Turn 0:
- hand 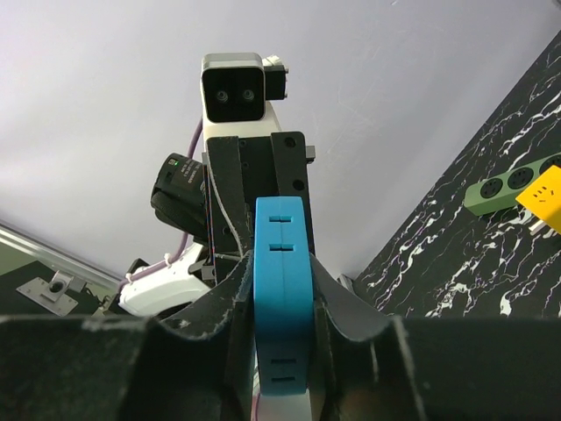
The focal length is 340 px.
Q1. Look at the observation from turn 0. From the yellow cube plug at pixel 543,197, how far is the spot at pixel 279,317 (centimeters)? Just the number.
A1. 44.8

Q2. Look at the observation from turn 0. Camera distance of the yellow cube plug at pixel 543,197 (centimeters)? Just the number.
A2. 40.8

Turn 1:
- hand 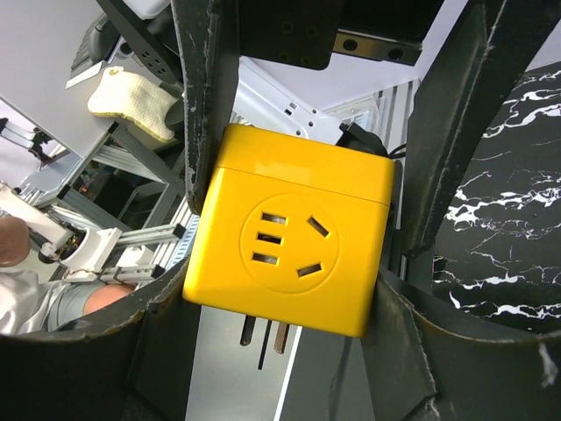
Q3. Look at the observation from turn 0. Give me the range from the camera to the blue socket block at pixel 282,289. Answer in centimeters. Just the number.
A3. 9.6

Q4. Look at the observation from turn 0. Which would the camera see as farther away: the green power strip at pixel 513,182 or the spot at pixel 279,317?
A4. green power strip at pixel 513,182

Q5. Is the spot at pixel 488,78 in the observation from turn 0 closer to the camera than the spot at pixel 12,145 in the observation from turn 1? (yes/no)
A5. Yes.

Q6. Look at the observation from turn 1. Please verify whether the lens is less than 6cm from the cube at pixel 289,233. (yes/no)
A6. No.

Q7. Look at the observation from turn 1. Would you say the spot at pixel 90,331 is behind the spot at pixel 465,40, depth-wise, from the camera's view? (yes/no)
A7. No.

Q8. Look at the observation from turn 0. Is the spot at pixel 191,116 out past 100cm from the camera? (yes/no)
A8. No.

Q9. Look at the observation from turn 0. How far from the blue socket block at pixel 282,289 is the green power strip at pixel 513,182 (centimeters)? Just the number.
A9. 52.8

